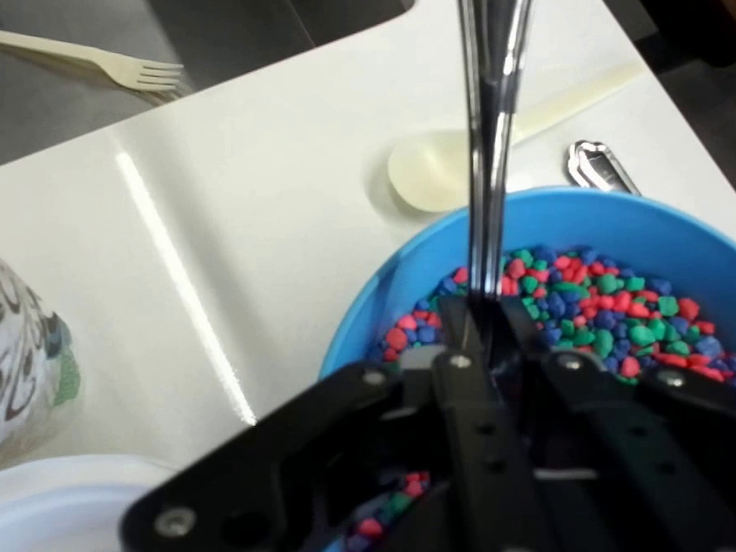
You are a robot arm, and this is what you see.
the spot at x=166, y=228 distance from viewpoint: 245 millimetres.
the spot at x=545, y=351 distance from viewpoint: 134 millimetres.
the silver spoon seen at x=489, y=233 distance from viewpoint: 157 millimetres.
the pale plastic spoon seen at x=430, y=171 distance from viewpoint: 256 millimetres.
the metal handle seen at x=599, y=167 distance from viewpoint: 279 millimetres.
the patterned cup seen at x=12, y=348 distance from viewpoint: 146 millimetres.
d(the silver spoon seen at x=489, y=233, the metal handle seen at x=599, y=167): 148 millimetres.
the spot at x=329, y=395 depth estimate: 113 millimetres.
